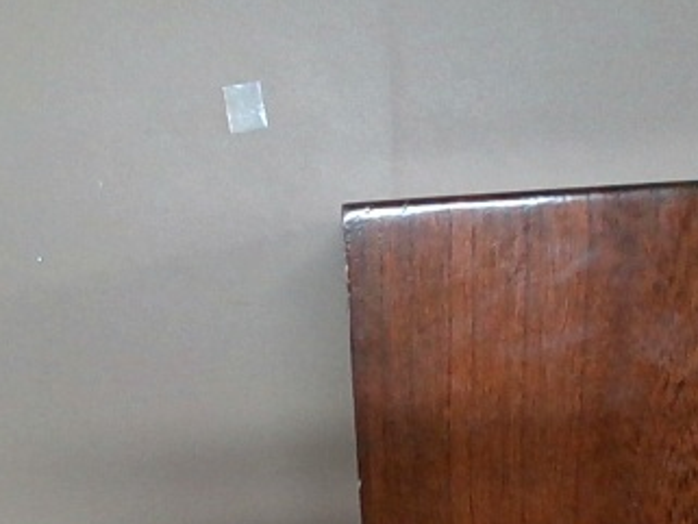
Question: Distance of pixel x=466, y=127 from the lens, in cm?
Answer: 54.4 centimeters

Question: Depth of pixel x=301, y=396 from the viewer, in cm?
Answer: 54.4 centimeters

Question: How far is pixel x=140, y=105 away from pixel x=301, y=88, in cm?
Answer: 10.3 centimeters

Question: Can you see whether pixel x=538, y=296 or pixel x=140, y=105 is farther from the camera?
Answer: Pixel x=140, y=105

